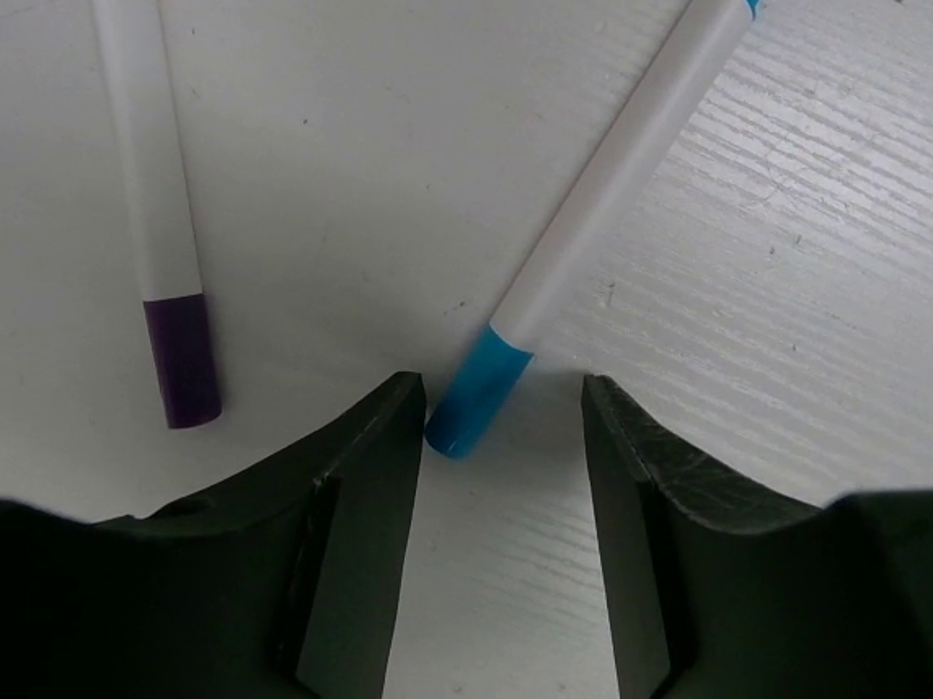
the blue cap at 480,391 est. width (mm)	12
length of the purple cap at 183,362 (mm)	30
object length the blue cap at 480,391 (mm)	29
